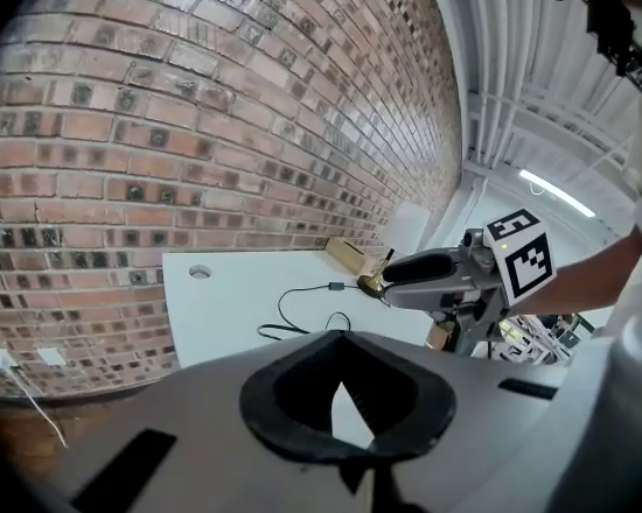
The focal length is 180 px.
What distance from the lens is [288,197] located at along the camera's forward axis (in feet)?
1.94

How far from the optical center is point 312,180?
1.999 feet

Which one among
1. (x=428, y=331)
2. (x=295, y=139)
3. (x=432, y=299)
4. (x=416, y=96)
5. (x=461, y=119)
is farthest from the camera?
(x=461, y=119)

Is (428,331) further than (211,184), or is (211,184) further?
(428,331)

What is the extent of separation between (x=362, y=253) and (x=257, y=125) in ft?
2.14

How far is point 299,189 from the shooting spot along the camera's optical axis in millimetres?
601

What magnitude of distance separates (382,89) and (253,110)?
1.835ft

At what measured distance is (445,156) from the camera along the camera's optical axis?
140.9 centimetres

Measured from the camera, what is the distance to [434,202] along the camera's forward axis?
1.95 metres

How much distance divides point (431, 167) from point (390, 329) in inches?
59.63

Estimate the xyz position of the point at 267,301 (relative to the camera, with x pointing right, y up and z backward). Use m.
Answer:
(-0.135, -0.114, -0.436)

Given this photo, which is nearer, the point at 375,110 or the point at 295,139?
the point at 295,139

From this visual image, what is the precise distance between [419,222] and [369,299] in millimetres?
337

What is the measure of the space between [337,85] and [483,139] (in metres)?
2.55

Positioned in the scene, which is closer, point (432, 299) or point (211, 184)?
point (432, 299)

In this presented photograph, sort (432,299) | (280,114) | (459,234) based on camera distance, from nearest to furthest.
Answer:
(432,299) < (280,114) < (459,234)

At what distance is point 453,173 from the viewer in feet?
6.42

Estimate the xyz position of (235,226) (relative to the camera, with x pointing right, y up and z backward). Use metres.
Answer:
(-0.267, 0.090, -0.520)

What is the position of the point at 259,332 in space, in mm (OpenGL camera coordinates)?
(-129, -159, -346)

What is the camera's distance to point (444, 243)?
296.2 cm

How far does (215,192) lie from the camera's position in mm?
425

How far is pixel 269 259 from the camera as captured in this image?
0.62 m

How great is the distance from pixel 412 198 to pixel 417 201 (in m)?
0.16
